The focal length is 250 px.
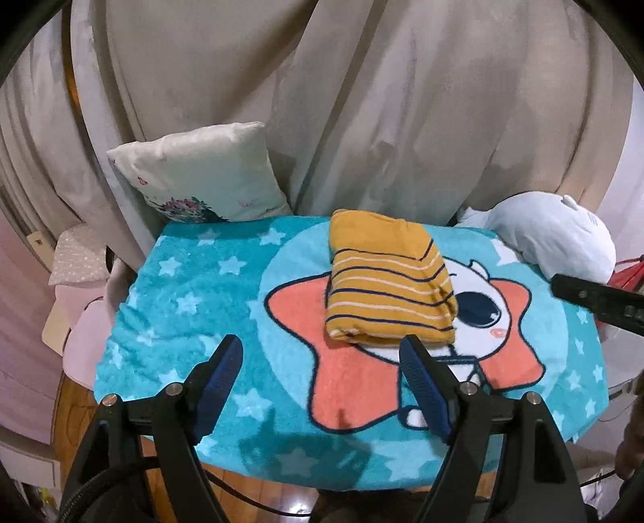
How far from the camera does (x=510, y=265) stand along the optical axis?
0.45m

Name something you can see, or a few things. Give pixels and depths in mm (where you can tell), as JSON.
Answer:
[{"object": "floral cushion", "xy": [201, 177], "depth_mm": 369}, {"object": "white plush toy", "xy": [556, 237]}, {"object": "teal star-patterned cartoon blanket", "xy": [189, 298], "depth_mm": 426}]

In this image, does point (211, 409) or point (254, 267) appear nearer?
point (211, 409)

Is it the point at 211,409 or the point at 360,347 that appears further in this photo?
the point at 360,347

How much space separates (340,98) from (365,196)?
23.6cm

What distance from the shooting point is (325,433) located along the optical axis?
0.959ft

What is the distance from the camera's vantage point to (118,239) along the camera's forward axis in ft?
2.01

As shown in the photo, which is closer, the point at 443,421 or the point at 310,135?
the point at 443,421

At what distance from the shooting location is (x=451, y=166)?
432 millimetres

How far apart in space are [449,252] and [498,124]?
30.1cm

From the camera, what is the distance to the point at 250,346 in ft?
1.23

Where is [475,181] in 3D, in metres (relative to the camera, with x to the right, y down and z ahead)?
(0.344, -0.200, 0.445)

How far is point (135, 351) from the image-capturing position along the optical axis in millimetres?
355

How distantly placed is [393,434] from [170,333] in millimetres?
407

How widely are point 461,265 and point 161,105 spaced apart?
72.8 centimetres

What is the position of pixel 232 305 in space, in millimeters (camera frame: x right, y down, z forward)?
(-155, 59, 419)

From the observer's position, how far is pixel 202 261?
1.576 feet

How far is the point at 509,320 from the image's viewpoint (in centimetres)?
37.2
